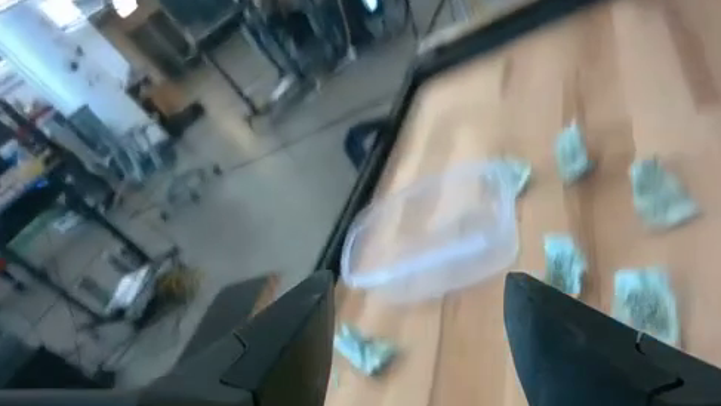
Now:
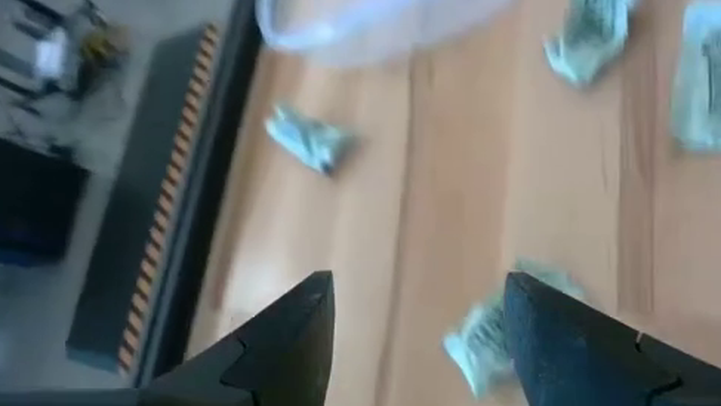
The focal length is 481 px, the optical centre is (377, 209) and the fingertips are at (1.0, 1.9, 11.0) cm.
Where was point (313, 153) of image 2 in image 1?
[366, 360]
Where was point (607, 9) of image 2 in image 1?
[567, 274]
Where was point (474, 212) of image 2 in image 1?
[482, 403]
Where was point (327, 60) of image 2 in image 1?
[384, 295]
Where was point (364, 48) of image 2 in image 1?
[411, 289]
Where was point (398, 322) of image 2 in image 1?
out of view
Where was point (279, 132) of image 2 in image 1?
[341, 345]
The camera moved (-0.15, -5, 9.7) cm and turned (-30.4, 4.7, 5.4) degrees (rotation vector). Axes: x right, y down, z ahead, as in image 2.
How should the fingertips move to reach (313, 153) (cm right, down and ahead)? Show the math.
In image 1: (366, 360)
Lens distortion: small
With the camera's turn undone = (366, 360) rotated by (30.4, -4.7, -5.4) degrees = (328, 101)
Disparity in y = 101 − 153 = -52 px
Pixels from centre = 101 − 209 = -108 px
Depth = (focal length × move down − pixels from centre × move ahead) ÷ disparity = (481 × (-5) − (-108) × 9.7) ÷ (-52) = (-2405 − (-1047.6)) ÷ (-52) = -1357.4 ÷ (-52) = 26.1 cm
Right of the camera = (x − centre x) × depth ÷ focal length = (313 − 377) × 26.1 ÷ 481 = -3.5 cm
Down from the camera = (y − centre y) × depth ÷ focal length = (153 − 209) × 26.1 ÷ 481 = -3.0 cm
Offset = (right, down, depth) − fingertips = (-3.5, -3.0, 26.1) − (1.0, 1.9, 11.0) = (-4.5, -4.9, 15.1) cm
Is that point where the fingertips would close? no
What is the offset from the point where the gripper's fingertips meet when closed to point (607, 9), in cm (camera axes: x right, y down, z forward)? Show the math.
In image 1: (567, 274)
Lens distortion: small
With the camera's turn undone = (567, 274) rotated by (30.4, -4.7, -5.4) degrees = (528, -8)
Disparity in x = 528 − 607 = -79 px
Pixels from centre = 528 − 377 = 151 px
Depth = (focal length × move right − pixels from centre × move ahead) ÷ disparity = (481 × (-0.15) − 151 × 9.7) ÷ (-79) = (-72.15 − 1464.7) ÷ (-79) = -1536.85 ÷ (-79) = 19.5 cm
Right of the camera = (x − centre x) × depth ÷ focal length = (607 − 377) × 19.5 ÷ 481 = 9.3 cm
Down from the camera = (y − centre y) × depth ÷ focal length = (9 − 209) × 19.5 ÷ 481 = -8.1 cm
Offset = (right, down, depth) − fingertips = (9.3, -8.1, 19.5) − (1.0, 1.9, 11.0) = (8.3, -10.0, 8.5) cm
Is that point where the fingertips would close? no
